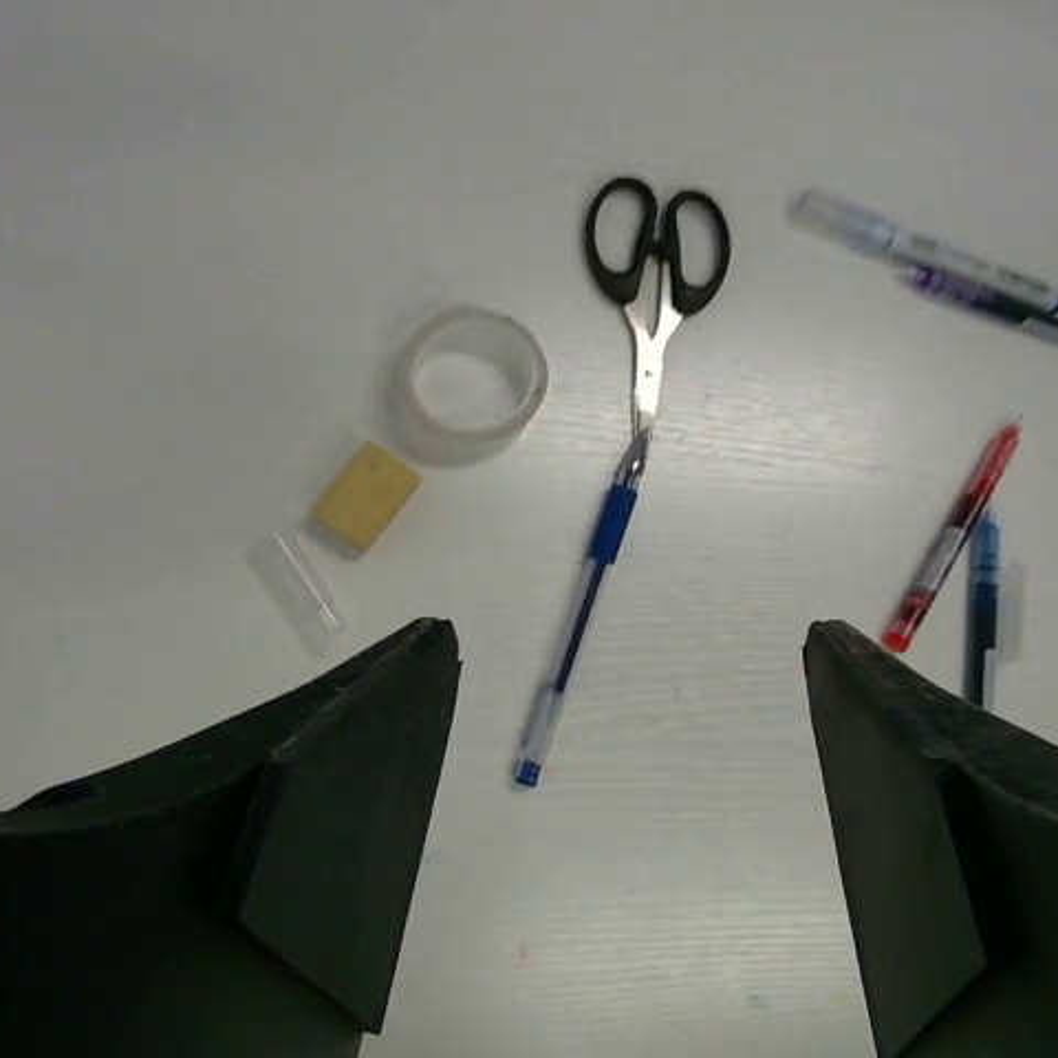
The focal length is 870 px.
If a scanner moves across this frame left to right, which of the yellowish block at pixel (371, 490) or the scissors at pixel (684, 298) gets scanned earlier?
The yellowish block
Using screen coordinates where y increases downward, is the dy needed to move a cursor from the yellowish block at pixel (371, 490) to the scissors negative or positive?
Negative
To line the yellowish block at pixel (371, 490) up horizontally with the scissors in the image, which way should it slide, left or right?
Right
